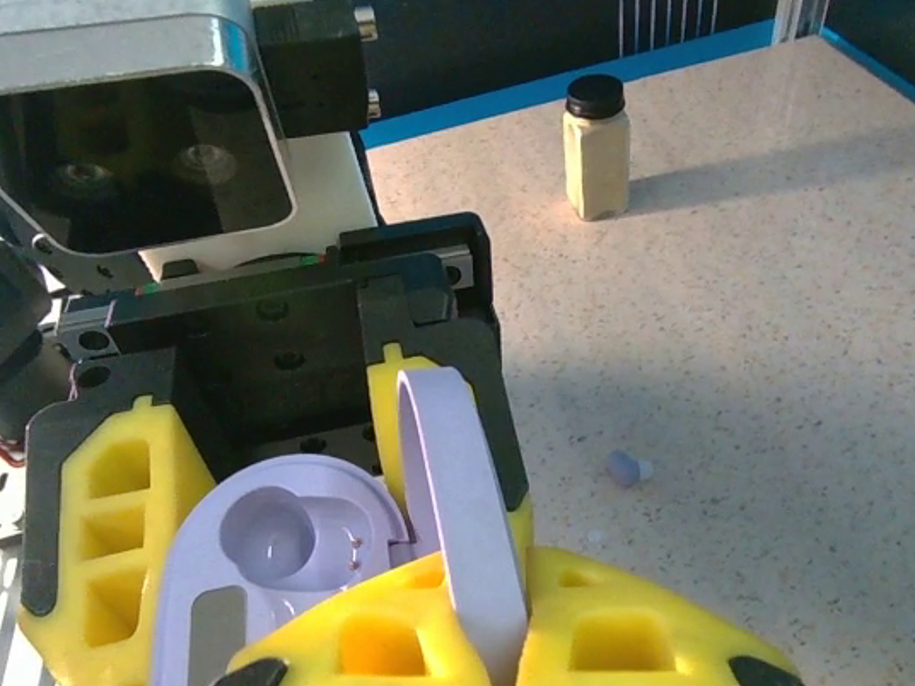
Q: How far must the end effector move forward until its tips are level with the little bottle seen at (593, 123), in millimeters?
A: 436 mm.
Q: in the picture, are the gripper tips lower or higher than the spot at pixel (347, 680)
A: Higher.
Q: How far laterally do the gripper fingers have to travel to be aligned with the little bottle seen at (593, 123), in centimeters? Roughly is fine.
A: Right: 7 cm.
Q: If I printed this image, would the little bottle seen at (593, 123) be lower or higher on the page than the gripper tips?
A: Higher.
